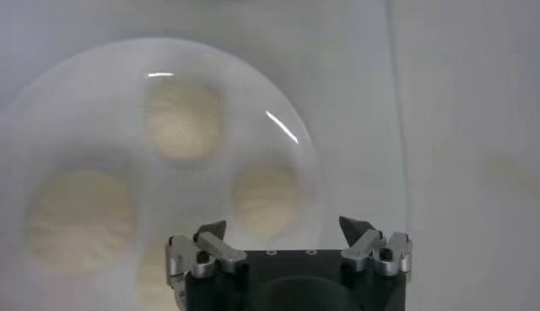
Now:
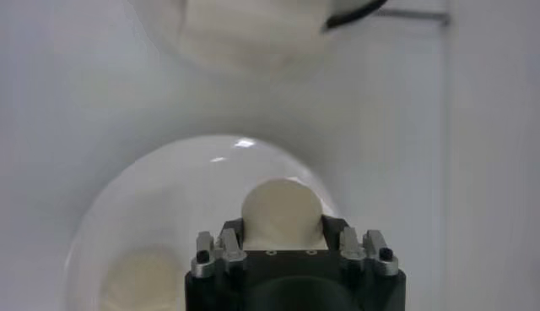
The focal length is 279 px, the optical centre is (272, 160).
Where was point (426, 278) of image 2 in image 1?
[395, 208]
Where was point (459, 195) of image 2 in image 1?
[414, 127]
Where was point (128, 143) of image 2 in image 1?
[60, 45]
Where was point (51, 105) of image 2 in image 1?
out of view
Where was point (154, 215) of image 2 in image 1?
[98, 129]
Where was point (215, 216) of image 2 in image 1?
[174, 135]
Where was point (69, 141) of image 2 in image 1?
out of view
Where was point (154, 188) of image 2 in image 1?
[97, 95]
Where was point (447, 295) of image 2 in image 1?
[414, 223]
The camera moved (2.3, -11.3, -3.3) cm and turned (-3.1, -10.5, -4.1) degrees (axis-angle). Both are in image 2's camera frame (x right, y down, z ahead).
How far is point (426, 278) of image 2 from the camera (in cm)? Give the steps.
In image 1: (395, 208)
Lens distortion: small
Corrected for the turn = (395, 208) rotated by (3.1, 10.5, 4.1) degrees = (457, 208)
Shift in y = 208 − 278 = -70 px
Pixels from centre = 208 − 160 = 48 px
Depth = (focal length × move down − pixels from centre × move ahead) ÷ shift = (279 × (-11.3) − 48 × (-3.3)) ÷ (-70) = (-3152.7 − (-158.4)) ÷ (-70) = -2994.3 ÷ (-70) = 42.8 cm
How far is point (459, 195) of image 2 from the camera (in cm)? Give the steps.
In image 1: (414, 127)
Lens distortion: small
Corrected for the turn = (414, 127) rotated by (3.1, 10.5, 4.1) degrees = (490, 120)
Shift in y = 120 − 195 = -75 px
Pixels from centre = 120 − 160 = -40 px
Depth = (focal length × move down − pixels from centre × move ahead) ÷ shift = (279 × (-11.3) − (-40) × (-3.3)) ÷ (-75) = (-3152.7 − 132) ÷ (-75) = -3284.7 ÷ (-75) = 43.8 cm
